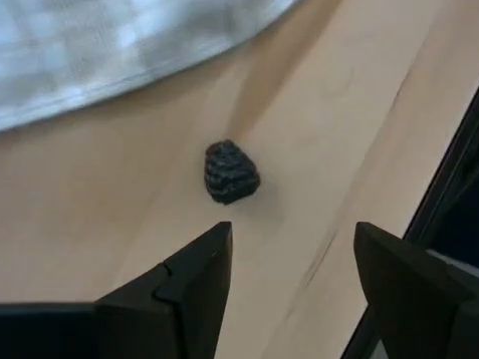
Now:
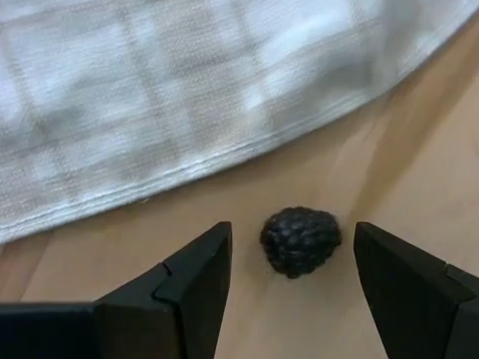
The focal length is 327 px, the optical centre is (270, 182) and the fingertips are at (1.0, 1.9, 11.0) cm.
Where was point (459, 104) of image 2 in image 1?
[311, 53]
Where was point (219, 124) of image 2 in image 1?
[95, 59]
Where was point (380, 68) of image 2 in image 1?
[240, 17]
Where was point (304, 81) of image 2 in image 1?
[173, 23]
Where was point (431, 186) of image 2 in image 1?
[288, 119]
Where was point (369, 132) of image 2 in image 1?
[236, 73]
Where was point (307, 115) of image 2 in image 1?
[179, 55]
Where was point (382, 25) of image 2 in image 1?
out of view
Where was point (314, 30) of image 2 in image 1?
out of view
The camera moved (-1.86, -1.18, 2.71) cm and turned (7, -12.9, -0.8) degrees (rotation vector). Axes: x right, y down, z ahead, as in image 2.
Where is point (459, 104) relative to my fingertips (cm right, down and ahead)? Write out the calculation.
Match in image 1: (311, 53)
Lens distortion: small
Without the rotation = (311, 53) rotated by (-7, 12.9, 0.8) degrees = (388, 93)
Parallax in x = 388 - 459 = -71 px
Pixels from centre = 388 - 270 = 118 px
Depth = (focal length * move right - pixels from centre * move ahead) / parallax = (327 * (-1.86) - 118 * 2.71) / (-71) = (-608.22 - 319.78) / (-71) = -928 / (-71) = 13.1 cm
Right of the camera = (x - centre x) * depth / focal length = (459 - 270) * 13.1 / 327 = 7.6 cm
Down from the camera = (y - centre y) * depth / focal length = (104 - 182) * 13.1 / 327 = -3.1 cm
Offset = (right, down, depth) - fingertips = (7.6, -3.1, 13.1) - (1.0, 1.9, 11.0) = (6.6, -5.0, 2.1) cm
Between the fingers? no
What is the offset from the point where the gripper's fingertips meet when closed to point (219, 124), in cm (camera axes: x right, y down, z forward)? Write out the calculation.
Match in image 1: (95, 59)
Lens distortion: small
Without the rotation = (95, 59) rotated by (-7, 12.9, 0.8) degrees = (186, 109)
Parallax in x = 186 - 219 = -33 px
Pixels from centre = 186 - 270 = -84 px
Depth = (focal length * move right - pixels from centre * move ahead) / parallax = (327 * (-1.86) - (-84) * 2.71) / (-33) = (-608.22 - (-227.64)) / (-33) = -380.58 / (-33) = 11.5 cm
Right of the camera = (x - centre x) * depth / focal length = (219 - 270) * 11.5 / 327 = -1.8 cm
Down from the camera = (y - centre y) * depth / focal length = (124 - 182) * 11.5 / 327 = -2.0 cm
Offset = (right, down, depth) - fingertips = (-1.8, -2.0, 11.5) - (1.0, 1.9, 11.0) = (-2.8, -3.9, 0.5) cm
Between the fingers? no
